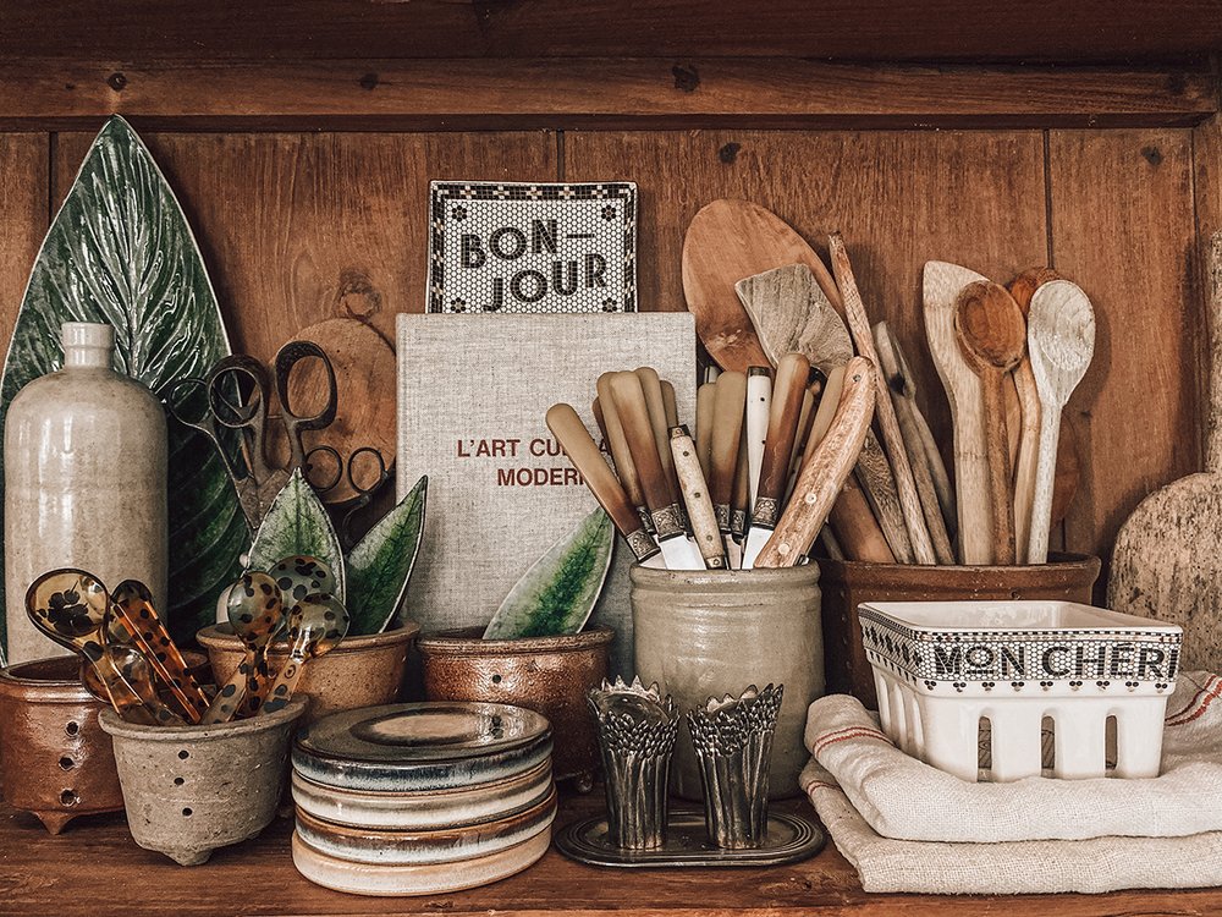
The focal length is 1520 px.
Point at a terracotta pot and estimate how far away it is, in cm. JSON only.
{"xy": [929, 588], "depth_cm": 97.0}
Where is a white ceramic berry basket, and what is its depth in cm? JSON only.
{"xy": [1022, 685], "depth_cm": 83.4}
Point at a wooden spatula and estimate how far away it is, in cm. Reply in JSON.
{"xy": [962, 408], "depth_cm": 106.2}
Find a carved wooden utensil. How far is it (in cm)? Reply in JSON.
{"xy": [889, 423], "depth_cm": 103.7}
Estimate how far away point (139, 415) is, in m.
0.991
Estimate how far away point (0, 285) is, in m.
1.110
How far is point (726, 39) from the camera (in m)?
1.075
